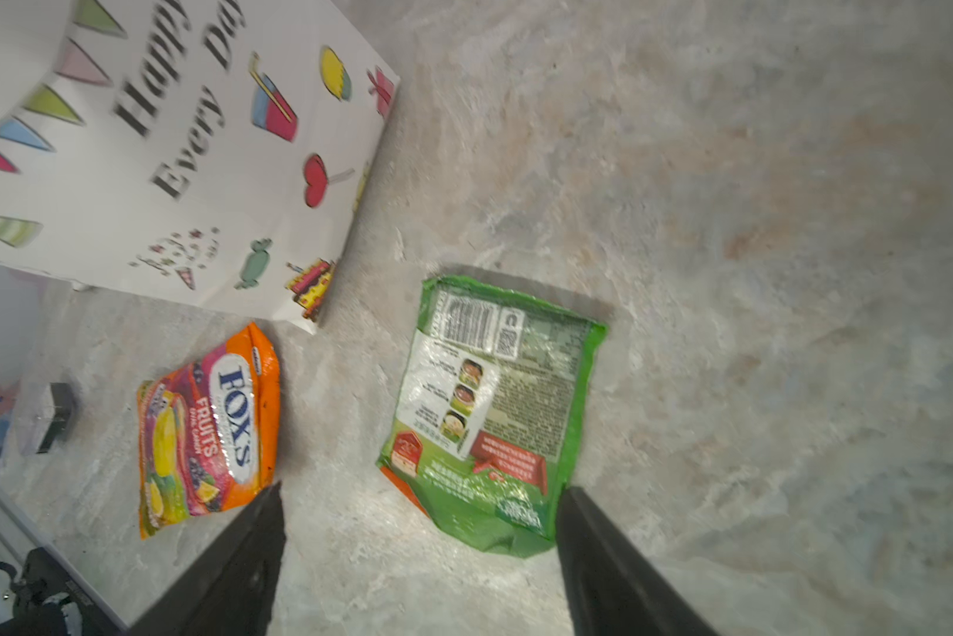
How far ahead, along the approach direction, is the green packet near (497, 413) from the gripper fingers?
12.6cm along the approach axis.

The green packet near (497, 413), left of the hand or right of it?
Right, judging by the image.

